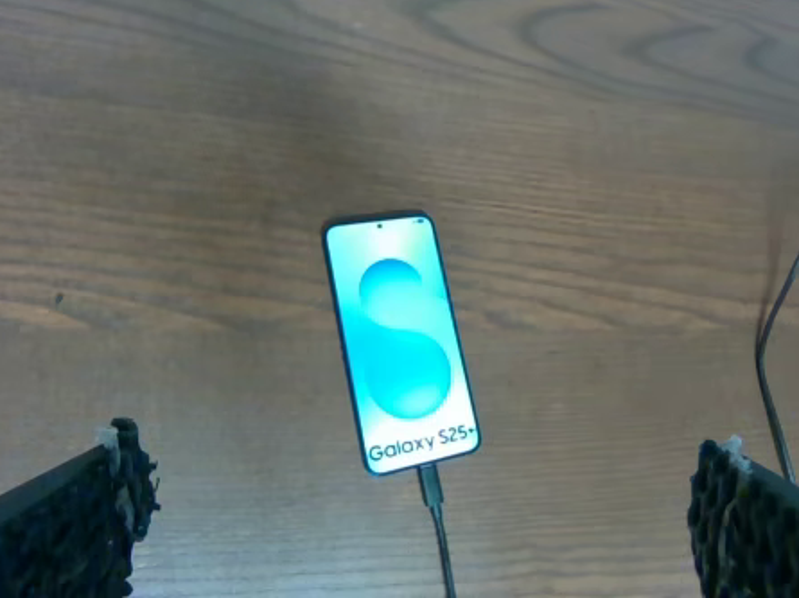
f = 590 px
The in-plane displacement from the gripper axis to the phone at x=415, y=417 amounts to 1 cm to the left and 16 cm down.
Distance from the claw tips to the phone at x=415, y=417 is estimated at 27 cm.
